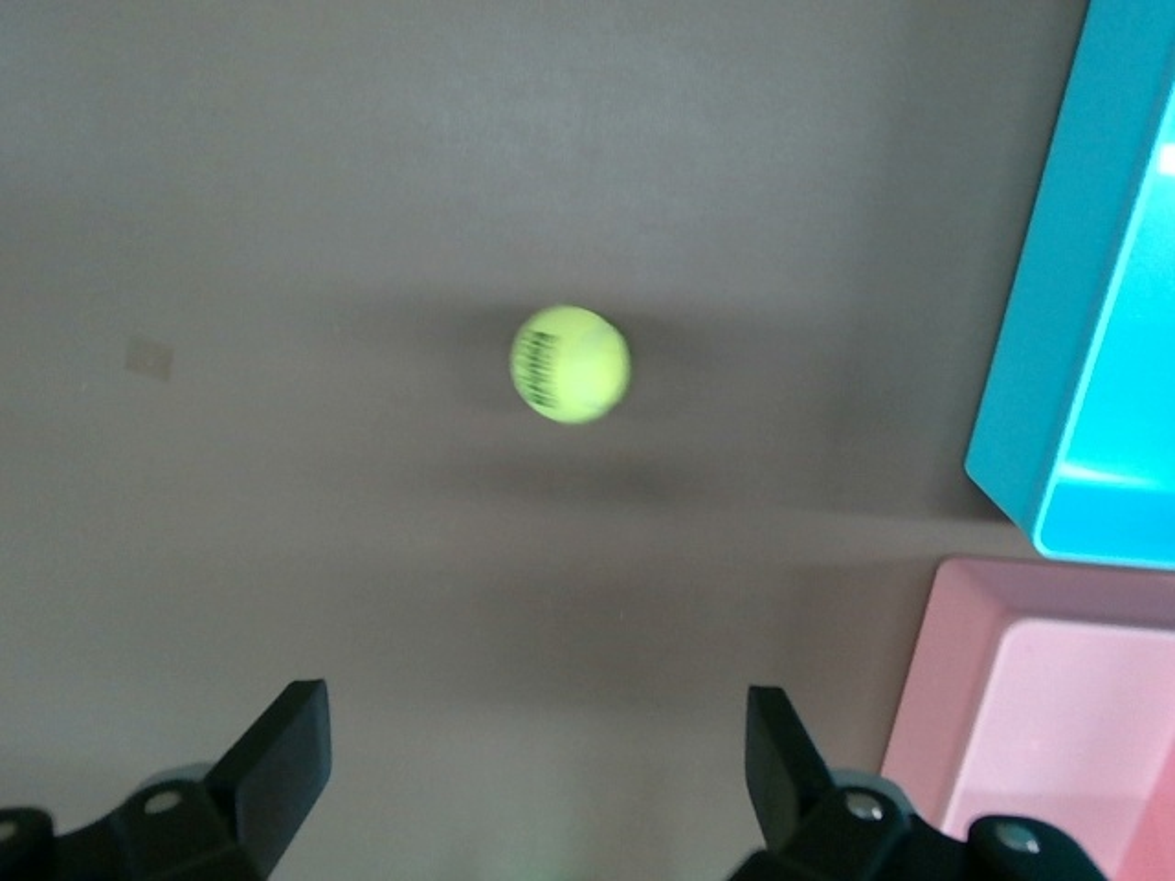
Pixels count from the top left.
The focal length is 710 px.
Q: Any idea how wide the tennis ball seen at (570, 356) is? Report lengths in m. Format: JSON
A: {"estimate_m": 0.070}
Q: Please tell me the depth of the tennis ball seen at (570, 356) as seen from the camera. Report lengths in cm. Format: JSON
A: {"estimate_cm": 38.9}
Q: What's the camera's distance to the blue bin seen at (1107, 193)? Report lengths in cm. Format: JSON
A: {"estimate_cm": 35.8}
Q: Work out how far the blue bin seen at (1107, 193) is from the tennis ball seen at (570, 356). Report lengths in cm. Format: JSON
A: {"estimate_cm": 28.8}
